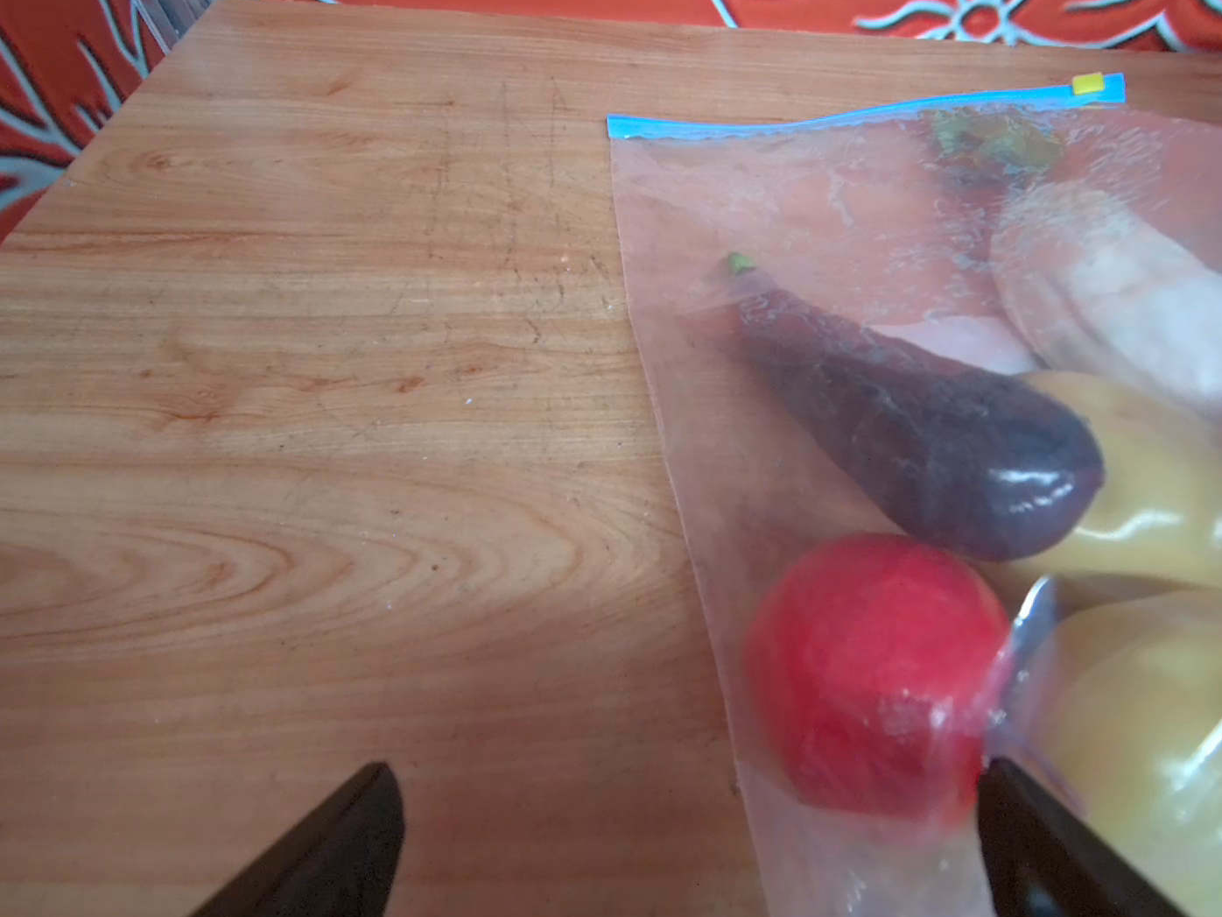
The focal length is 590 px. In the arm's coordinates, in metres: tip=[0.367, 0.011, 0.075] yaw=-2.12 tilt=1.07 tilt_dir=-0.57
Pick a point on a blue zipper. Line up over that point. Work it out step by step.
Blue zipper: pixel (1049, 95)
Spot straight below the gripper: (672, 829)
Error right in the picture: about 0.218 m
Error up in the picture: about 0.343 m
Picture right, in the arm's axes = (cos(yaw), sin(yaw)) = (cos(-2.12), sin(-2.12)) = (-0.522, -0.853)
Picture up, in the arm's axes = (-sin(yaw), cos(yaw)) = (0.853, -0.522)
Move = error right * picture right + error up * picture up = 0.218 * (-0.522, -0.853) + 0.343 * (0.853, -0.522) = (0.179, -0.365) m
New position = tip + move = (0.367, 0.011) + (0.179, -0.365) = (0.546, -0.354) m
Distance to move = sqrt(0.179^2 + (-0.365)^2) = 0.407 m
Lined up before moving (within 0.02 m)? 0.407 >= 0.02, so no
